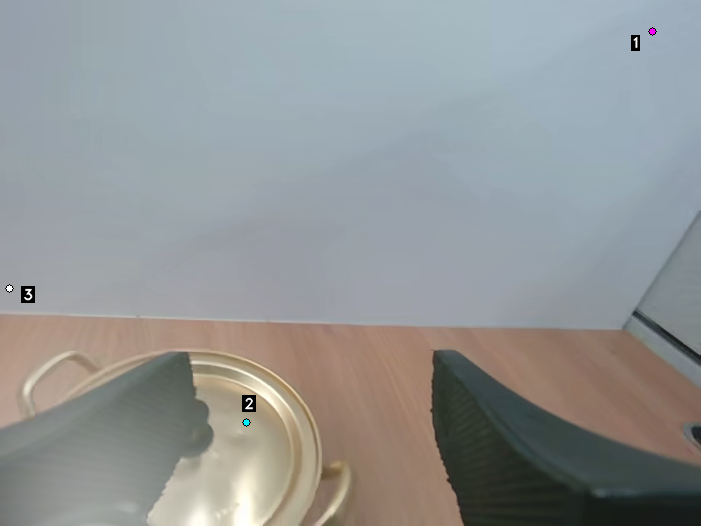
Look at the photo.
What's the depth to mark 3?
40.4 centimeters

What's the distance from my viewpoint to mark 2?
28.6 centimeters

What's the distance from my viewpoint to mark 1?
45.6 centimeters

